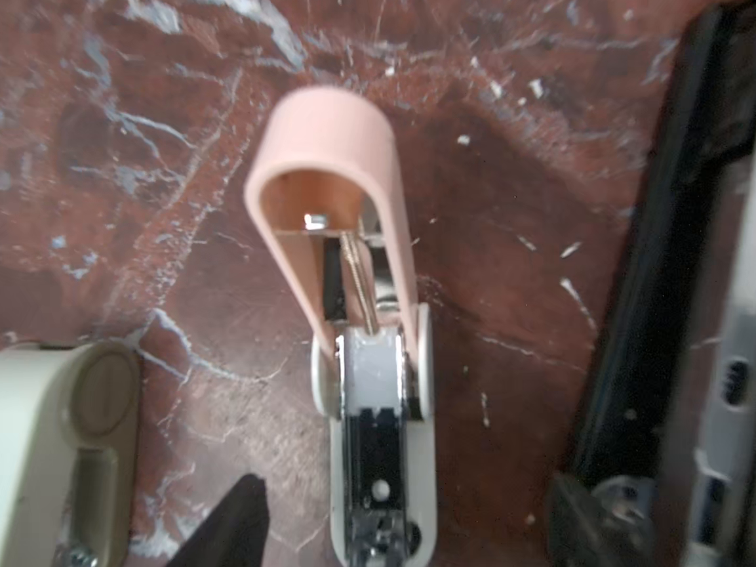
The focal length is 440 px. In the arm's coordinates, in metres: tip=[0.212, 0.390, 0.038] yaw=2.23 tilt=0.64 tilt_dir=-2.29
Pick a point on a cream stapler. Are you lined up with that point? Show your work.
Cream stapler: pixel (14, 459)
Where the gripper would land if lowered vertically: (403, 475)
Gap right in the image ≈ -0.089 m
Gap up in the image ≈ 0.004 m
Image right, in the arm's axes = (cos(yaw), sin(yaw)) = (cos(2.23), sin(2.23)) = (-0.612, 0.790)
Image up, in the arm's axes = (-sin(yaw), cos(yaw)) = (-0.790, -0.612)
Move = gap right × image right + gap up × image up = -0.089 × (-0.612, 0.790) + 0.004 × (-0.790, -0.612) = (0.051, -0.073) m
New position = tip + move = (0.212, 0.390) + (0.051, -0.073) = (0.263, 0.317) m
Length of the move = √(0.051² + (-0.073)²) = 0.089 m
Lined up (within 0.02 m)? 0.089 ≥ 0.02, so no
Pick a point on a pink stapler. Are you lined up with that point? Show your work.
Pink stapler: pixel (380, 445)
Where the gripper would land if lowered vertically: (403, 475)
Gap right in the image ≈ -0.005 m
Gap up in the image ≈ 0.006 m
Image right, in the arm's axes = (cos(yaw), sin(yaw)) = (cos(2.23), sin(2.23)) = (-0.612, 0.790)
Image up, in the arm's axes = (-sin(yaw), cos(yaw)) = (-0.790, -0.612)
Move = gap right × image right + gap up × image up = -0.005 × (-0.612, 0.790) + 0.006 × (-0.790, -0.612) = (-0.002, -0.008) m
New position = tip + move = (0.212, 0.390) + (-0.002, -0.008) = (0.210, 0.382) m
Length of the move = √((-0.002)² + (-0.008)²) = 0.008 m
Lined up (within 0.02 m)? 0.008 < 0.02, so yes
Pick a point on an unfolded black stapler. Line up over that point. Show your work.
Unfolded black stapler: pixel (741, 322)
Where the gripper would land if lowered vertically: (403, 475)
Gap right in the image ≈ 0.071 m
Gap up in the image ≈ 0.035 m
Image right, in the arm's axes = (cos(yaw), sin(yaw)) = (cos(2.23), sin(2.23)) = (-0.612, 0.790)
Image up, in the arm's axes = (-sin(yaw), cos(yaw)) = (-0.790, -0.612)
Move = gap right × image right + gap up × image up = 0.071 × (-0.612, 0.790) + 0.035 × (-0.790, -0.612) = (-0.071, 0.035) m
New position = tip + move = (0.212, 0.390) + (-0.071, 0.035) = (0.141, 0.425) m
Length of the move = √((-0.071)² + 0.035²) = 0.079 m
Lined up before moving (within 0.02 m)? 0.079 ≥ 0.02, so no
